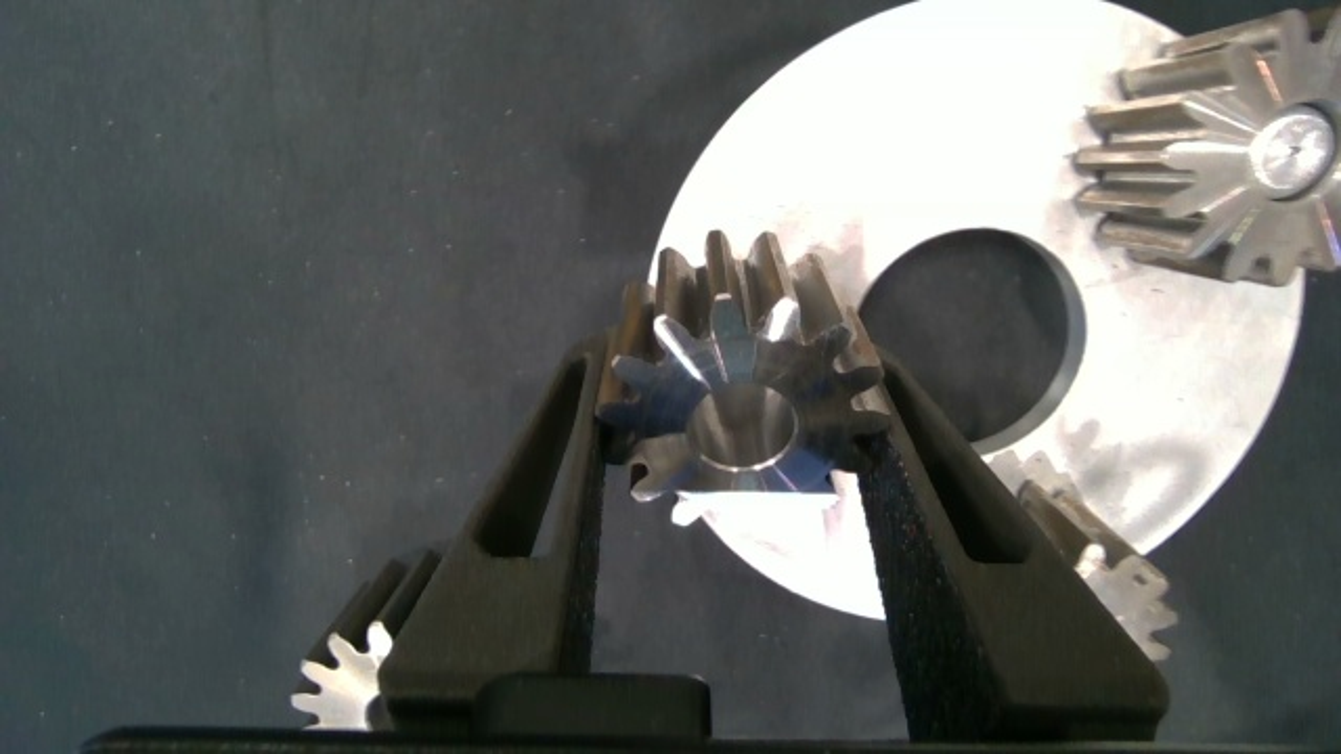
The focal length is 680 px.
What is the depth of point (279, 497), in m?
0.169
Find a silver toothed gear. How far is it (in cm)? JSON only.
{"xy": [742, 415], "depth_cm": 10.0}
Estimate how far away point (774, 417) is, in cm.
10.0
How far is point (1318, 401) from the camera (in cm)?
15.9
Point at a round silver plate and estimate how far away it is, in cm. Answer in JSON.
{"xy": [902, 143], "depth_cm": 13.5}
